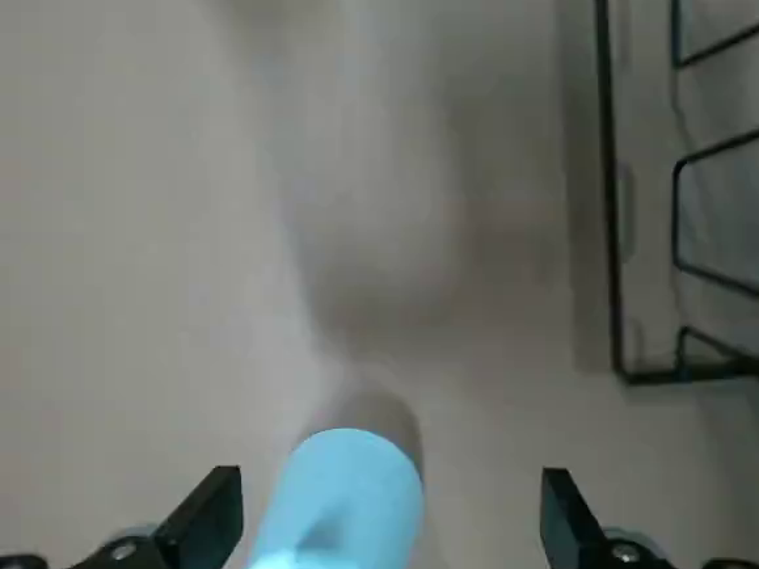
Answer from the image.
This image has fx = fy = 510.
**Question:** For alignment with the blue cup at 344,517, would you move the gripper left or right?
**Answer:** left

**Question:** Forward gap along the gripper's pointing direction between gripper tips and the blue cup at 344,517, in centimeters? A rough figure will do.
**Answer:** 4 cm

